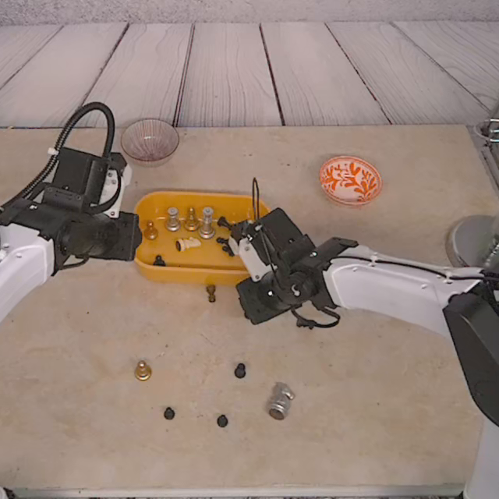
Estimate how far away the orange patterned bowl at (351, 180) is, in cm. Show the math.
Opposite edges: (320, 180), (382, 180)
Real size ≈ 11.3 cm
Size in pixels = 382 - 320 = 62 px
Focal length ≈ 590 px
Depth = focal length × real size / size in pixels = 590 × 11.3 / 62 = 107.5 cm
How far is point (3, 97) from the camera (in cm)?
120.8
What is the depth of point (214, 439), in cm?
84.2
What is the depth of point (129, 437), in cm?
84.8
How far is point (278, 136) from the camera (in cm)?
123.8
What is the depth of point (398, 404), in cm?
87.3
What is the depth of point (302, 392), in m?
0.881
